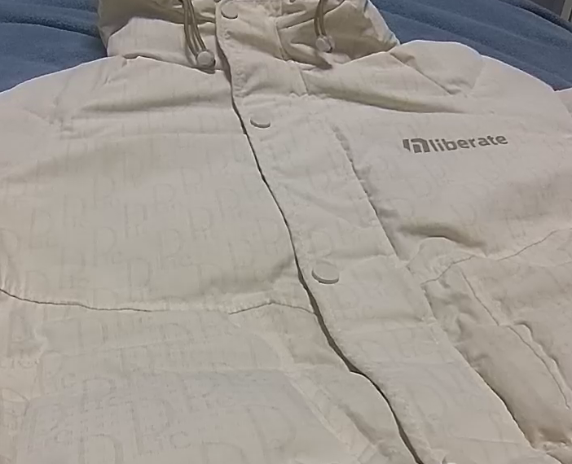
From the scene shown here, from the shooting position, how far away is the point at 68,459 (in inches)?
5.43

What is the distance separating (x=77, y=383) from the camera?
0.598 feet

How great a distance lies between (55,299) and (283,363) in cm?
11.4

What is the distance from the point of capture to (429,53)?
1.463 ft

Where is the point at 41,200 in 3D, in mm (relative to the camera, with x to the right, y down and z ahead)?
(-144, -23, 276)

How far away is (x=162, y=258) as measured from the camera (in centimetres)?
25.5

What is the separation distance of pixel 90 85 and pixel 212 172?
0.490 feet

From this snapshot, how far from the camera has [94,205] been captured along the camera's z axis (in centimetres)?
27.9

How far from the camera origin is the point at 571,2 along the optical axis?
6.827ft

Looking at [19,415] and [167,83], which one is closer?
[19,415]

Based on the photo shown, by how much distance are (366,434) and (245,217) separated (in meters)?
0.15

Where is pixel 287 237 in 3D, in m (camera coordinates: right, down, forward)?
(0.001, 0.003, 0.274)

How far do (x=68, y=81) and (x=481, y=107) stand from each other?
34.8 cm

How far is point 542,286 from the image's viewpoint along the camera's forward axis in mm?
242

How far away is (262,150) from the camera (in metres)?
0.33

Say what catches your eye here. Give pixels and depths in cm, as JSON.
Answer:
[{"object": "coat", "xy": [188, 305], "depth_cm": 23.8}]

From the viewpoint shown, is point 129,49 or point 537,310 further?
point 129,49

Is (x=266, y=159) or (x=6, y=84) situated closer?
(x=266, y=159)
